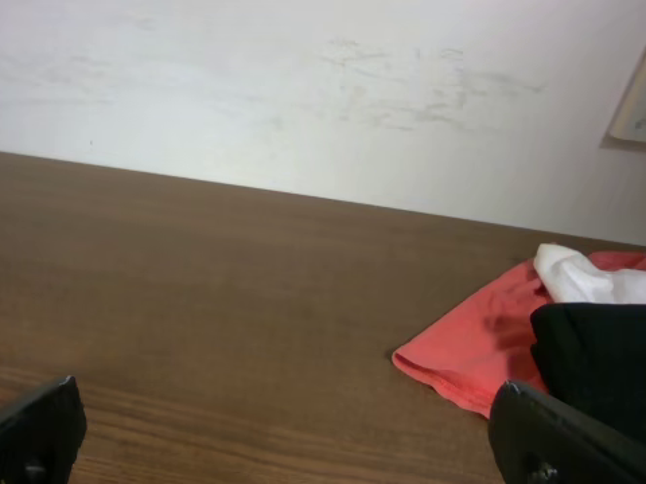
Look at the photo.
point (501, 53) range from camera (cm)	54.9
point (460, 178) range from camera (cm)	62.7
estimated depth of point (456, 133) (cm)	59.7
measured depth of point (486, 215) (cm)	65.3
